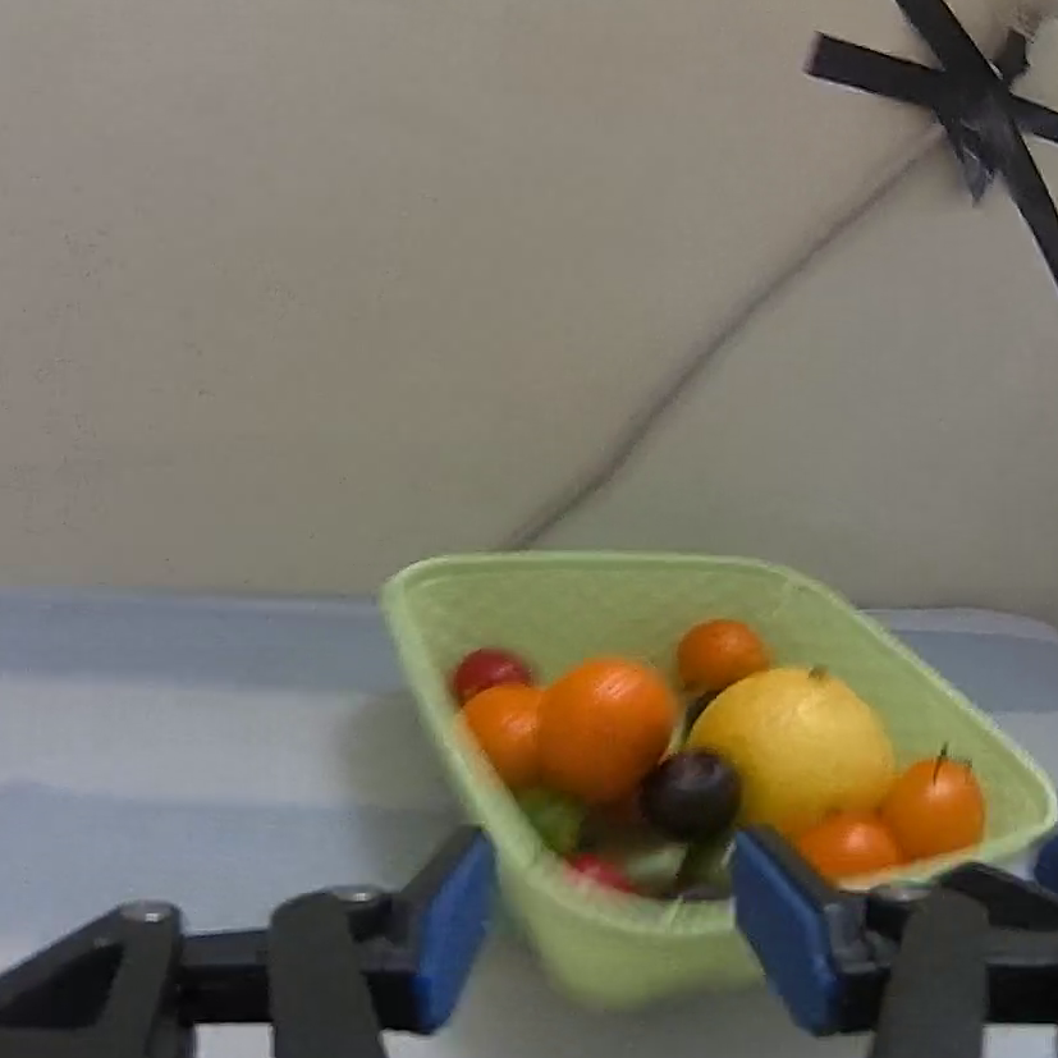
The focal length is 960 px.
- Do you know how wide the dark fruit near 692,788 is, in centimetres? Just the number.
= 2.6
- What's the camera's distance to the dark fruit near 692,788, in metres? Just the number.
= 0.244
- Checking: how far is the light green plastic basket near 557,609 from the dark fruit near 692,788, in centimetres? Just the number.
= 10.9
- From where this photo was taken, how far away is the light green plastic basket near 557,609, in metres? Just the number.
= 0.333
